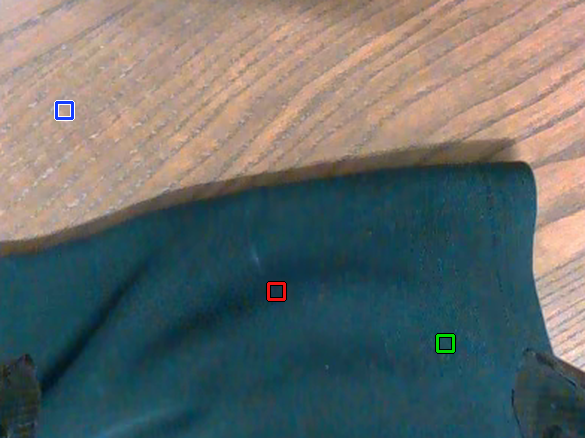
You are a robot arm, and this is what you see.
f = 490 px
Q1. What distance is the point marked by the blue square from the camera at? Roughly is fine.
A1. 21 centimeters.

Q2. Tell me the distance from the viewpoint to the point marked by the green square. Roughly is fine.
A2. 22 centimeters.

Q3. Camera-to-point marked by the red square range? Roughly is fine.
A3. 22 centimeters.

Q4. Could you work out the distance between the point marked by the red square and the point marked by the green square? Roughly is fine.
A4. 8 centimeters.

